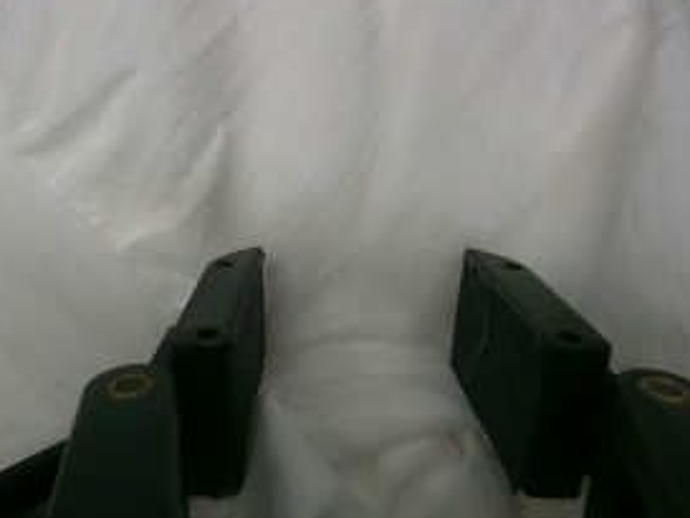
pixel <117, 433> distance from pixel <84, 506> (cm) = 1.0
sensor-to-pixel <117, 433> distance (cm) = 6.0
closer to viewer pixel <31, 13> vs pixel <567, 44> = pixel <567, 44>
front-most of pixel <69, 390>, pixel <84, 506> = pixel <84, 506>
